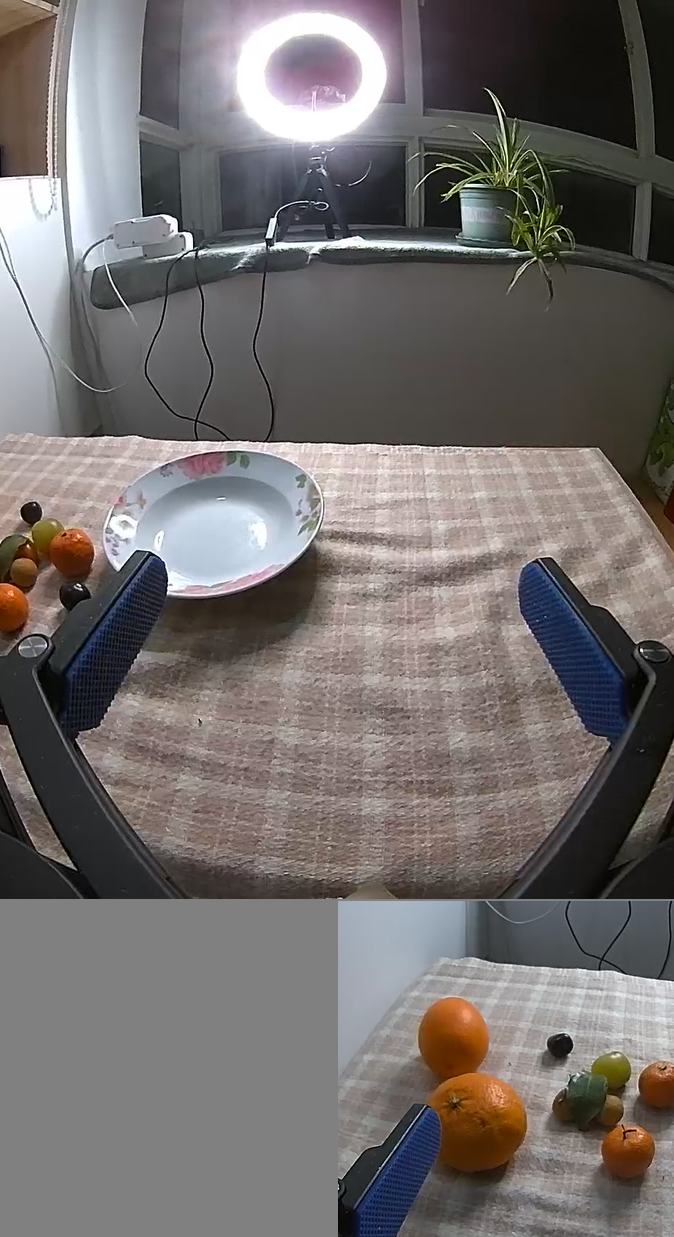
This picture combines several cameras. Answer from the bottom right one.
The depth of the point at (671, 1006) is 41.0 cm.
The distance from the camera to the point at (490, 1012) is 42.2 cm.
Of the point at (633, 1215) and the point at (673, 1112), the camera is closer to the point at (633, 1215).
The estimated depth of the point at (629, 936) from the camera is 68.0 cm.
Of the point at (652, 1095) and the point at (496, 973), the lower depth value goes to the point at (652, 1095).
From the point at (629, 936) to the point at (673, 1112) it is 49.1 cm.
